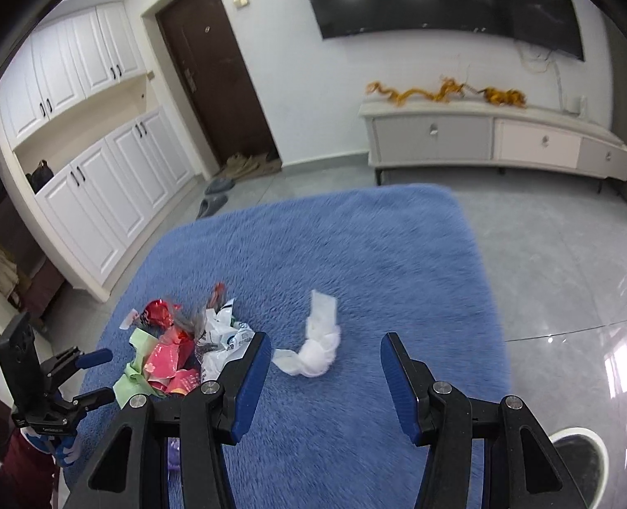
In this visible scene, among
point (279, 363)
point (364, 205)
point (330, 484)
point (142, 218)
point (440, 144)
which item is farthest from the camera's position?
point (142, 218)

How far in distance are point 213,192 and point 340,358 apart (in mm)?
1920

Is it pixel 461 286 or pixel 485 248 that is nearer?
pixel 461 286

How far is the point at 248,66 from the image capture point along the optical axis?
1.17m

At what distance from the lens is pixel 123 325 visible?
275 mm

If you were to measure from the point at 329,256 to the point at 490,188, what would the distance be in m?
1.18

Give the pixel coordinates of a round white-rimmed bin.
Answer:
(584, 458)

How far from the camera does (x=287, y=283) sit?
11.04 inches

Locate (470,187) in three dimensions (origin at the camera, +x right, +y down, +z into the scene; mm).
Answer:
(772, -348, 1068)

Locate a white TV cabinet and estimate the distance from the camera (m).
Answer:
(485, 136), 0.900 m

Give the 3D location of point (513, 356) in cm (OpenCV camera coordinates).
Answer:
(54.2, 26.9, 49.2)

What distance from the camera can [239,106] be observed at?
6.255 feet

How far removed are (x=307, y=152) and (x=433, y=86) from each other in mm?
875

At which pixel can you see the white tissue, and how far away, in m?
[320, 351], 0.188 m

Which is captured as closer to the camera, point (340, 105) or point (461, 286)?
point (461, 286)

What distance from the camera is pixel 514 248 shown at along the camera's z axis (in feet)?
2.43

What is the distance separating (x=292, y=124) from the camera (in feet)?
4.64

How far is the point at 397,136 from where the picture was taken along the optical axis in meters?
1.04

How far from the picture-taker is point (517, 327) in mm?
544

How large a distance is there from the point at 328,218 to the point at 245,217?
15.2cm
